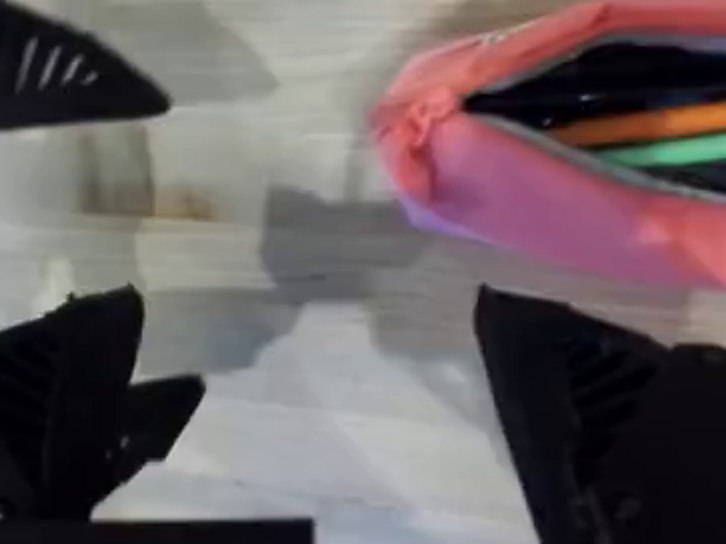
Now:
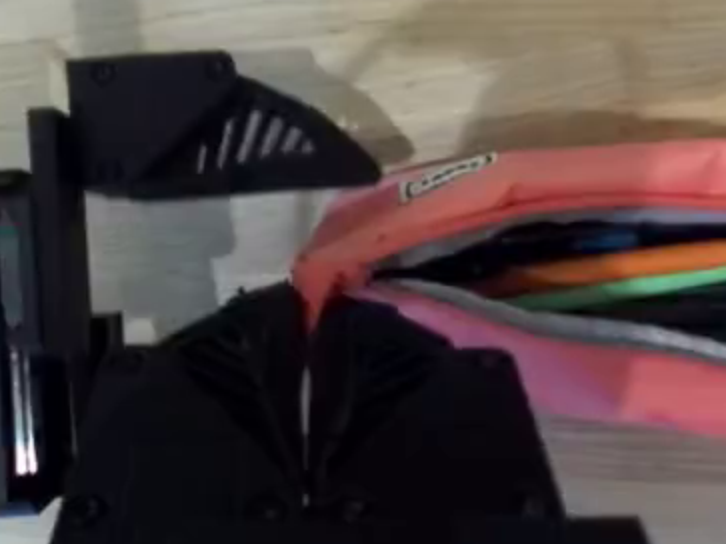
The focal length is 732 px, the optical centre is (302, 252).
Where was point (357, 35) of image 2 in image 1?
out of view
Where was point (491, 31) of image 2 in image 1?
out of view
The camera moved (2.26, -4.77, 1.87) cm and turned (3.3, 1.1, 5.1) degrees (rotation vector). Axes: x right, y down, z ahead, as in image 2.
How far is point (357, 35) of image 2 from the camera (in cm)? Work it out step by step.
Match in image 1: out of view, so can't triangulate
Depth by eye ~ 30.6 cm
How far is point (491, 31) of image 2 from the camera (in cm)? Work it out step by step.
Match in image 1: out of view, so can't triangulate
Depth by eye ~ 29.4 cm
